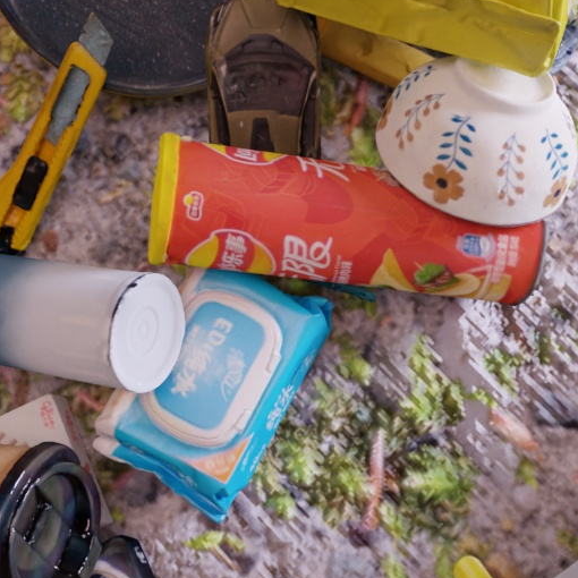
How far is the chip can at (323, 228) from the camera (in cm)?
58.2
